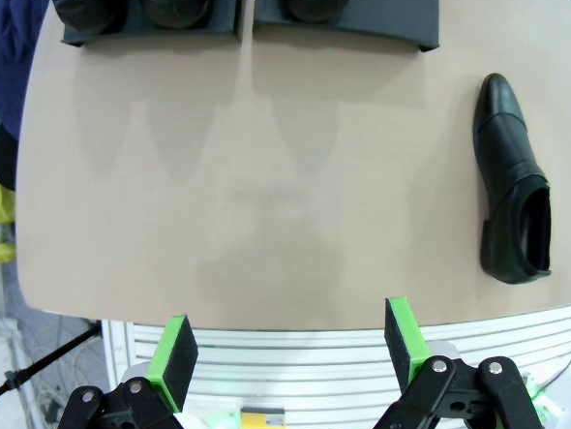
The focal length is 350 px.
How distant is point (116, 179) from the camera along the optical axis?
391 millimetres

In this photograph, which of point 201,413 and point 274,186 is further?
point 201,413

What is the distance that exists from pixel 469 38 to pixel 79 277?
2.048 ft

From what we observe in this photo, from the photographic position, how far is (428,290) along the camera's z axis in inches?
16.25

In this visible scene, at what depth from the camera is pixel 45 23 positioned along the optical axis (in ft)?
1.234

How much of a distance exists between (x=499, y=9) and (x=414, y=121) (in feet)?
0.906

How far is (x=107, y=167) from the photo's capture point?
1.278ft

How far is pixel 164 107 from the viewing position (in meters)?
0.392

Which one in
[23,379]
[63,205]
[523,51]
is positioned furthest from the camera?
[23,379]

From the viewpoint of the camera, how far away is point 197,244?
15.65 inches

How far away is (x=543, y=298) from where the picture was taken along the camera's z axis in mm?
424

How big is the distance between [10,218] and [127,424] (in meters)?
1.517

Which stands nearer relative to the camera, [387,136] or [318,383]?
[387,136]

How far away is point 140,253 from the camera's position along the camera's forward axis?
39.4 cm

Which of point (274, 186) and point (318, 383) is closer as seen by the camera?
point (274, 186)

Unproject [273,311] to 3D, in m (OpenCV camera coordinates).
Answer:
(-0.014, 0.114, 0.403)

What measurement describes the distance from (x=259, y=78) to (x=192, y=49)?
95 millimetres

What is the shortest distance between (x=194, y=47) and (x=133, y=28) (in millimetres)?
85

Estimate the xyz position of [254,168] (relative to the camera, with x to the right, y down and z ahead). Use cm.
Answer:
(-3.6, -5.3, 39.9)

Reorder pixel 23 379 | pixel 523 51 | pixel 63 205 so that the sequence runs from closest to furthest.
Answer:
1. pixel 63 205
2. pixel 523 51
3. pixel 23 379

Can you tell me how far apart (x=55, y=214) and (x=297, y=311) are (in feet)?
1.092

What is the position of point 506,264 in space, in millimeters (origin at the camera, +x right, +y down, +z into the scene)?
(254, 58, 345)

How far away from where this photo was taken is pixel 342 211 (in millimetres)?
405
